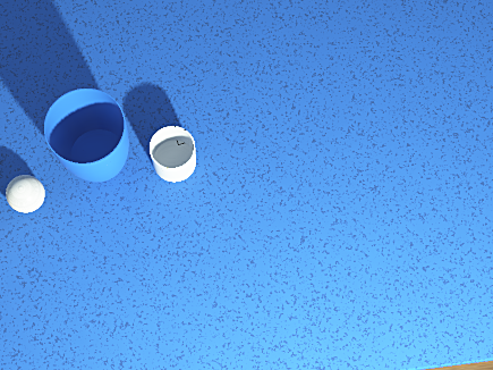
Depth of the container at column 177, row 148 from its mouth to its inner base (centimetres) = 4.0
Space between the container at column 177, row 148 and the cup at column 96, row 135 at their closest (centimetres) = 2.3
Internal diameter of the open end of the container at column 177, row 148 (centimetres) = 4.8
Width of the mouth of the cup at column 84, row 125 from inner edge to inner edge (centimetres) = 8.3
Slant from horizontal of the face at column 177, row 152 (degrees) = 0
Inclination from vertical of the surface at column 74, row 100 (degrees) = 1
